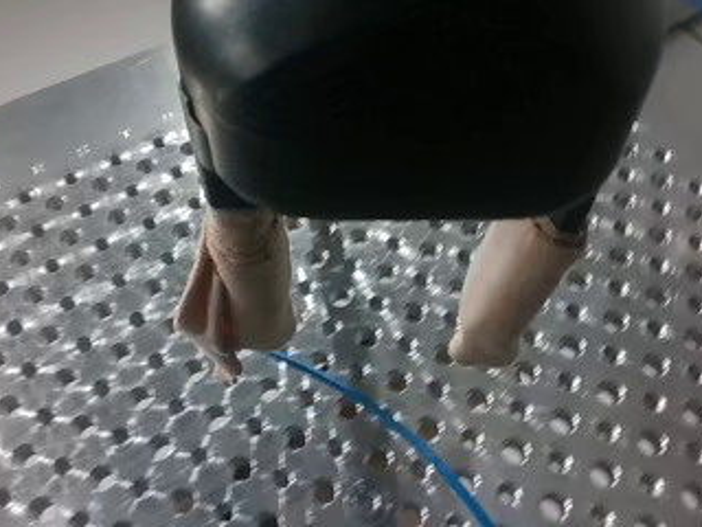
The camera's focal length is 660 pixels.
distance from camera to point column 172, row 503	21 centimeters
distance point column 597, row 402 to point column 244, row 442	12 centimeters
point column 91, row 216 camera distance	27 centimeters
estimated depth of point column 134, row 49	33 centimeters
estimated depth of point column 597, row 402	23 centimeters
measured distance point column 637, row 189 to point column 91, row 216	22 centimeters
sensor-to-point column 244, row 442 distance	22 centimeters
